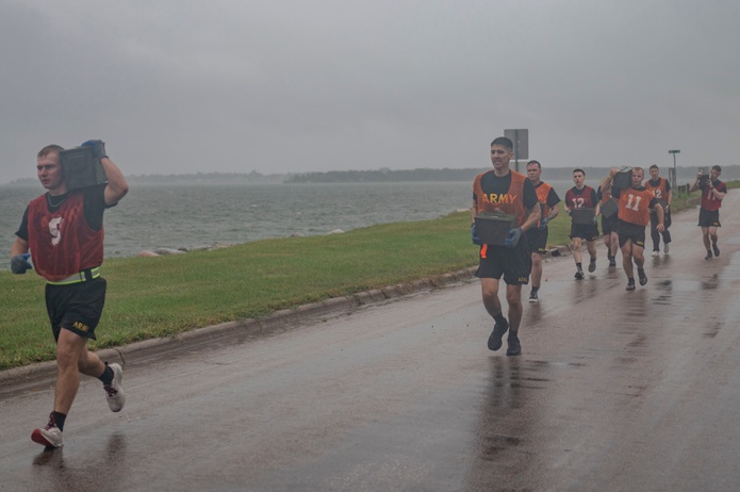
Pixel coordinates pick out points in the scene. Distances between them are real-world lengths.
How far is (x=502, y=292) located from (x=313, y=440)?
909 centimetres

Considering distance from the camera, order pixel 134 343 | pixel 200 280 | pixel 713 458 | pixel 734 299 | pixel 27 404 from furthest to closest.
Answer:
pixel 200 280
pixel 734 299
pixel 134 343
pixel 27 404
pixel 713 458

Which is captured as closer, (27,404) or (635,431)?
(635,431)

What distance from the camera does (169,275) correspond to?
58.5ft

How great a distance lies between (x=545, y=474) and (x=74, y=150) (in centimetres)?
370

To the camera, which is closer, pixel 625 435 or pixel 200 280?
pixel 625 435

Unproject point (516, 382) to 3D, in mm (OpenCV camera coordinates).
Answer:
(1210, 1126, 8538)

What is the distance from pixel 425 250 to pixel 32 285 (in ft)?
28.6

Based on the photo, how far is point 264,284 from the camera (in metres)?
15.8

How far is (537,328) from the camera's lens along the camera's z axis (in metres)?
11.8

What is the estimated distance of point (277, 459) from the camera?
6213mm

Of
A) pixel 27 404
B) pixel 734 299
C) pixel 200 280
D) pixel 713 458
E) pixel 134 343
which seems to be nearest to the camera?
pixel 713 458

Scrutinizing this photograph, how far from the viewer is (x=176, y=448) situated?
6559mm

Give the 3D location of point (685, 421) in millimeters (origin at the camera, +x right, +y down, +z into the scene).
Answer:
(2143, 1191, 7011)

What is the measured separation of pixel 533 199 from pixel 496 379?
2.00 metres

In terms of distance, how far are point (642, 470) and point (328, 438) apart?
2.02 metres

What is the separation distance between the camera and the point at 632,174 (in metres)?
16.9

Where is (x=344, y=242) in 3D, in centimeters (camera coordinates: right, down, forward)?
(-63, -9, 2587)

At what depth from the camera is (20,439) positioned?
23.0 ft

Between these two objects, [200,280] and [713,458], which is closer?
[713,458]

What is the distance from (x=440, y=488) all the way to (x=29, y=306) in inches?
382

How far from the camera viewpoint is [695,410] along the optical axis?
7.34 metres

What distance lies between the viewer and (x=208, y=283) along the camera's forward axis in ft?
53.2
